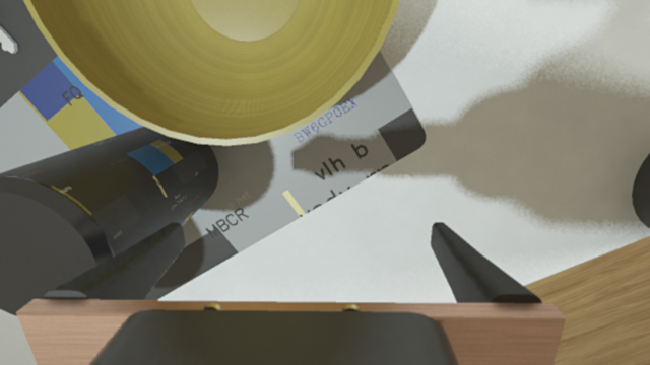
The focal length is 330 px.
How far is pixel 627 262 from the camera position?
3.320ft

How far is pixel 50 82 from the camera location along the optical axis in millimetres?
223

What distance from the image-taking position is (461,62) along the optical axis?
0.678 ft

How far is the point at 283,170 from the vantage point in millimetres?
236

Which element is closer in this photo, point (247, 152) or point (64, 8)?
point (64, 8)

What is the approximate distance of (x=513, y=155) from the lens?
225 mm

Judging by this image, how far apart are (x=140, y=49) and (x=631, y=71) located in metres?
0.294

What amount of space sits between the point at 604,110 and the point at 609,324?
4.205 ft

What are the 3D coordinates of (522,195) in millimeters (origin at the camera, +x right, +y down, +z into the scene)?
(141, 9, 235)

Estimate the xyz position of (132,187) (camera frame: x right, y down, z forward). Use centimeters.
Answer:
(-8.6, 0.2, 14.7)

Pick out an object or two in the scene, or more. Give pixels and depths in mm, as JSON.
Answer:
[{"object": "can", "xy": [94, 207], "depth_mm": 125}]

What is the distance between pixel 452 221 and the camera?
24.5 cm

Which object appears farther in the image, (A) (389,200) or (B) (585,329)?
(B) (585,329)

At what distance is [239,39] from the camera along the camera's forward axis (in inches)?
8.01

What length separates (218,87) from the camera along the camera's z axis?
19.7 cm

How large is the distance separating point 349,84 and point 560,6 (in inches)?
5.72

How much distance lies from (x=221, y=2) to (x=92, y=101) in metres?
0.115

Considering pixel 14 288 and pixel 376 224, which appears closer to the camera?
pixel 14 288
